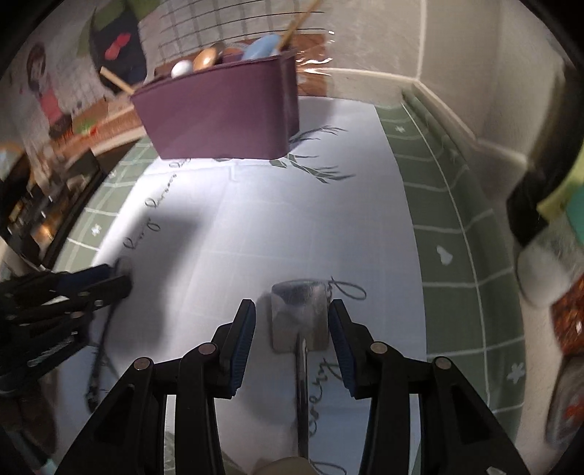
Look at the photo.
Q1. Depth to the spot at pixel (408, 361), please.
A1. It's 7.1 centimeters away.

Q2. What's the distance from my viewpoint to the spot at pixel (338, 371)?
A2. About 10.8 centimeters from the camera.

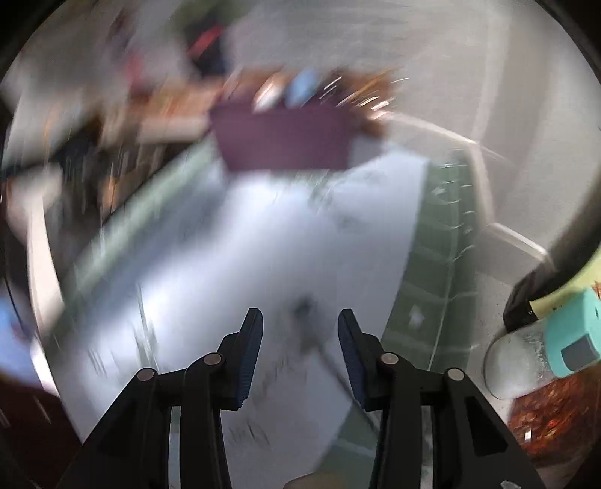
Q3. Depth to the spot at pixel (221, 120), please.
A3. It's 22.9 centimeters away.

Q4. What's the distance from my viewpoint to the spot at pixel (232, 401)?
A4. About 6.4 centimeters from the camera.

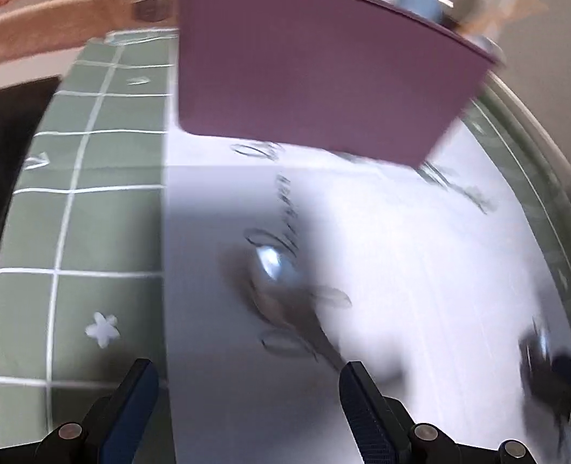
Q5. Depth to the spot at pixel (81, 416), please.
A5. It's 9.1 centimeters away.

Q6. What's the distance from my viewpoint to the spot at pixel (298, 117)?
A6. About 18.6 centimeters from the camera.

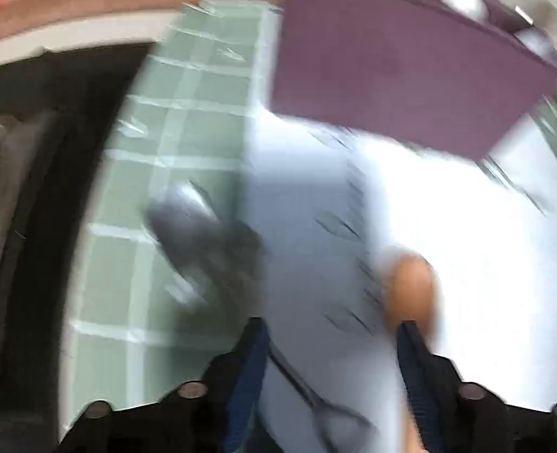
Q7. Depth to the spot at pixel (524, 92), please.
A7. It's 14.8 centimeters away.

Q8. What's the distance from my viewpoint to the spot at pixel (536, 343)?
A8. About 15.3 centimeters from the camera.

